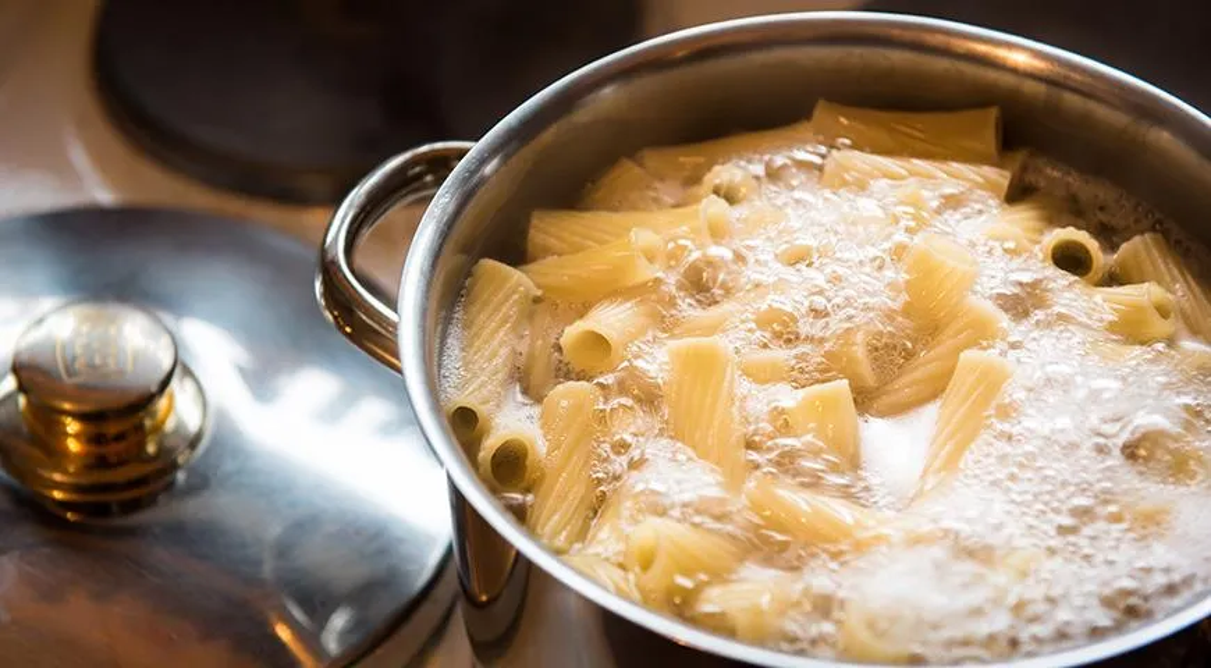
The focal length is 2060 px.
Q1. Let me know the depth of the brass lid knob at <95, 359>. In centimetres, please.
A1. 53.9 centimetres.

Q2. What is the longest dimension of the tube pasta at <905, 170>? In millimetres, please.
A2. 45 millimetres.

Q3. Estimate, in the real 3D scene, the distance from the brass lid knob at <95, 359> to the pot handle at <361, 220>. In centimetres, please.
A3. 10.6 centimetres.

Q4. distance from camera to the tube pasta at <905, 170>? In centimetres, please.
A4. 49.9 centimetres.

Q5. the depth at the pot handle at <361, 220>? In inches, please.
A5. 18.7 inches.

